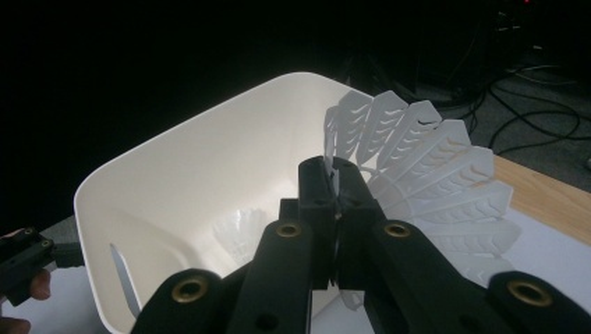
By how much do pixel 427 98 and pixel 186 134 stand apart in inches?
60.28

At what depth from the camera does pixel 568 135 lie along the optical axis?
1.270 metres

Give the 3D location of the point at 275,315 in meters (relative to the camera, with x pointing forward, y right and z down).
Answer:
(0.049, -0.003, 0.024)

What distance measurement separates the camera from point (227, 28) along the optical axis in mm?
1203

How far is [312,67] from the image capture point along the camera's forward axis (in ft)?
5.008

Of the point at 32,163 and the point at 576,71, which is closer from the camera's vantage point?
the point at 32,163

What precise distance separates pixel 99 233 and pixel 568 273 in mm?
419

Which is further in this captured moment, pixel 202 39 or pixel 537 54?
pixel 537 54

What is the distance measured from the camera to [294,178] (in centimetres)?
41.7

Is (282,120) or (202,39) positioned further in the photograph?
(202,39)

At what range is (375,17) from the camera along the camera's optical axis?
1.362 m

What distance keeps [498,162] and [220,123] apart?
377mm

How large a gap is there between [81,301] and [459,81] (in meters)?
1.590

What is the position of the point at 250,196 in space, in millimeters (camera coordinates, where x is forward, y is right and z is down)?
(395, -58, 40)

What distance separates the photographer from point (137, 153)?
283 mm

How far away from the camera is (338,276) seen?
81mm

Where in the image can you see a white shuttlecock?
(431, 167)

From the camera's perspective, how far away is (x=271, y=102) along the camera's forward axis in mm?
350
